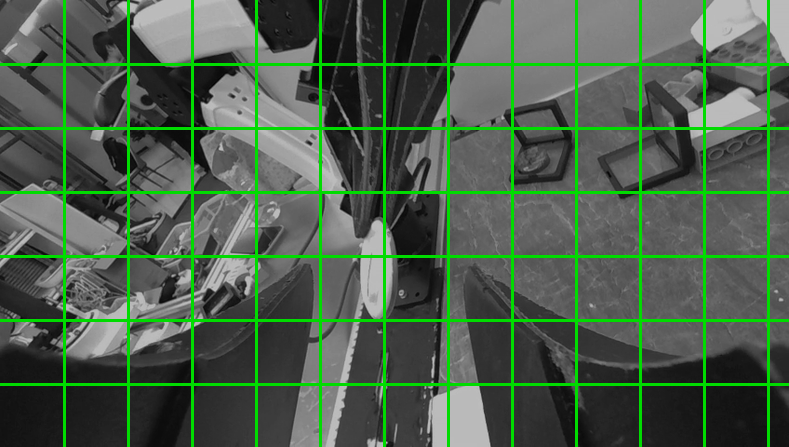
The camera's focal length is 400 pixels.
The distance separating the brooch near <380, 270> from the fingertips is 0.6 inches.
